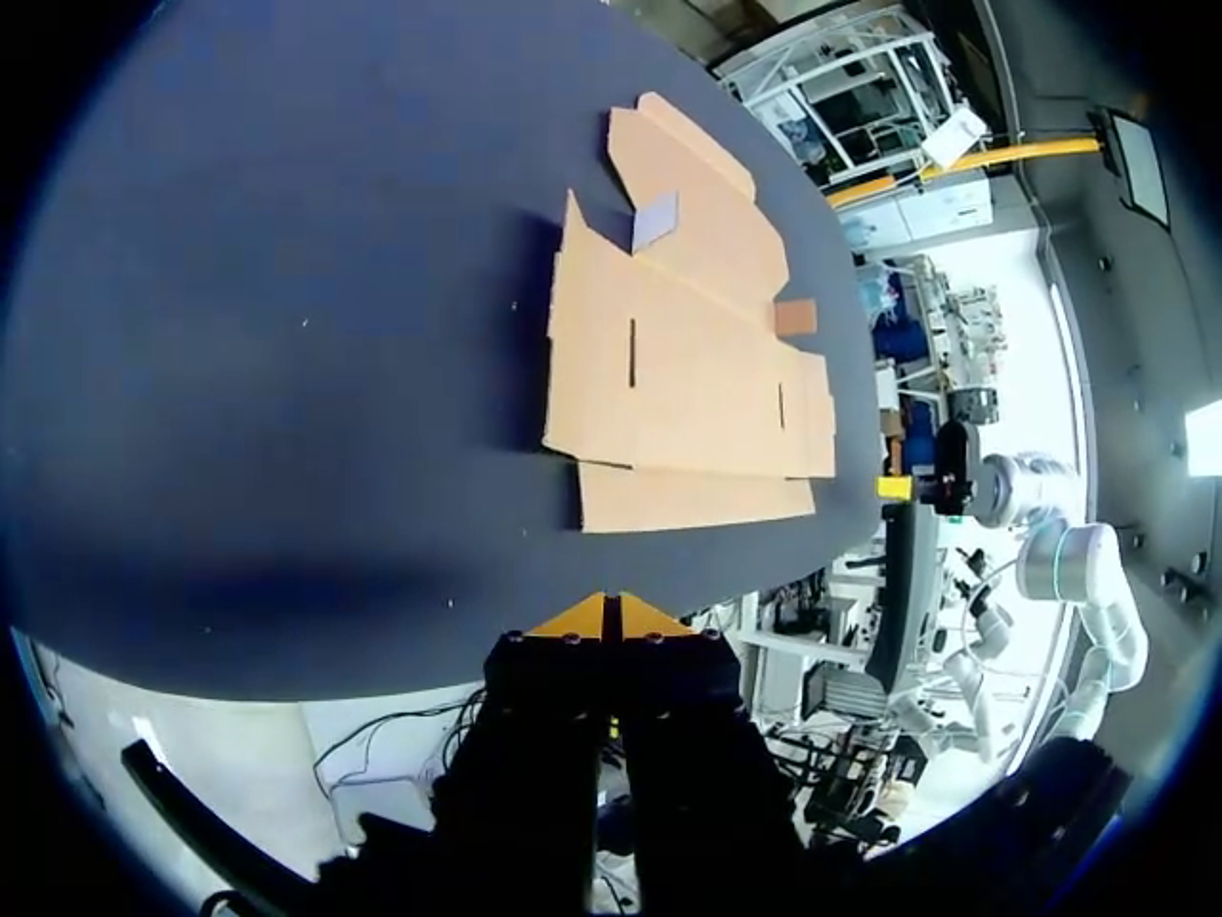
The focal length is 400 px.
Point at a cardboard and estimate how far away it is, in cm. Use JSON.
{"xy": [621, 497], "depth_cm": 22.3}
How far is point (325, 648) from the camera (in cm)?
11.9
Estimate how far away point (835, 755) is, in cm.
148.0
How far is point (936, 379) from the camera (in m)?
3.17
